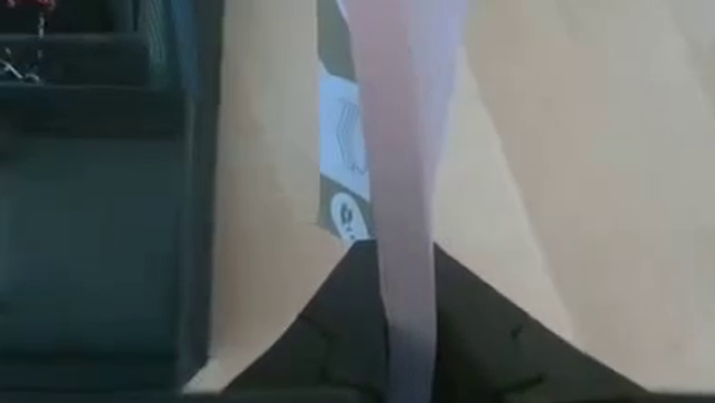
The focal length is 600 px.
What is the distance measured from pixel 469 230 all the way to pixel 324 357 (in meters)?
0.187

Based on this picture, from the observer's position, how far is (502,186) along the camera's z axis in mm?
246

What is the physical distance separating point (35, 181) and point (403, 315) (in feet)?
0.710

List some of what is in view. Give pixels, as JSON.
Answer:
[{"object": "black mesh organizer", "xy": [63, 238]}]

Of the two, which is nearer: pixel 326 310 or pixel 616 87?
pixel 326 310

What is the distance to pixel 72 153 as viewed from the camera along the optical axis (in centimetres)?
24.2

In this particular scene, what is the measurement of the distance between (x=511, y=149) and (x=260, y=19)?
118 millimetres

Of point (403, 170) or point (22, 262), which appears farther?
point (22, 262)

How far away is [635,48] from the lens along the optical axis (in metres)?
0.248

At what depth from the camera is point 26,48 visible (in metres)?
0.204

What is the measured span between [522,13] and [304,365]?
0.221 m

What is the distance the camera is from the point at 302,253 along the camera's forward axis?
24.5 centimetres

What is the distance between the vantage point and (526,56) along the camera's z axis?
247 millimetres

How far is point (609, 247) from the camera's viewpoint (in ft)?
0.806

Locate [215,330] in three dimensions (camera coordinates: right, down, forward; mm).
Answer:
(-57, 52, 244)

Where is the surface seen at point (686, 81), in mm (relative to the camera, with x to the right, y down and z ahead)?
(137, -50, 247)

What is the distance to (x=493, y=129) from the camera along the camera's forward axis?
24.7 centimetres
